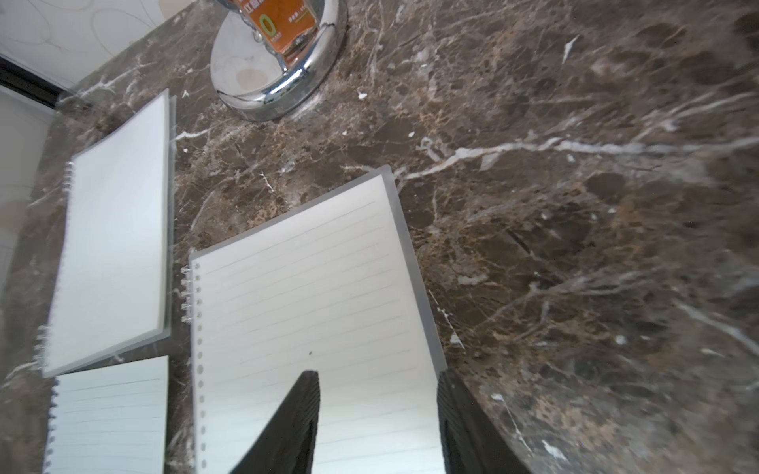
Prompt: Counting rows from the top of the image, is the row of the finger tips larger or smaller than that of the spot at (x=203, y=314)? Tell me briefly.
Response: The row number is larger for the finger tips.

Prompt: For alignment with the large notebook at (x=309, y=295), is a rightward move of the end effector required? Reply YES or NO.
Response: NO

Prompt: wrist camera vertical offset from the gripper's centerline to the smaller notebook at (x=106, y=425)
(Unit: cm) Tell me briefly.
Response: Estimate: 15.5 cm down.

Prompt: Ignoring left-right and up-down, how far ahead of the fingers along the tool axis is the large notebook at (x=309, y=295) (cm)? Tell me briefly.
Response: Around 8.5 cm forward.

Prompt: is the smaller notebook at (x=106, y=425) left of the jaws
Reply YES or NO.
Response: YES

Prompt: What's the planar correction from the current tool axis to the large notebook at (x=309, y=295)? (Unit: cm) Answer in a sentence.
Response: You'd move 4.6 cm left and 2.9 cm down.

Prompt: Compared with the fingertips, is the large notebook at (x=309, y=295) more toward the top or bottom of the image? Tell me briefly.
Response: The large notebook at (x=309, y=295) is nearer the top of the image than the fingertips.

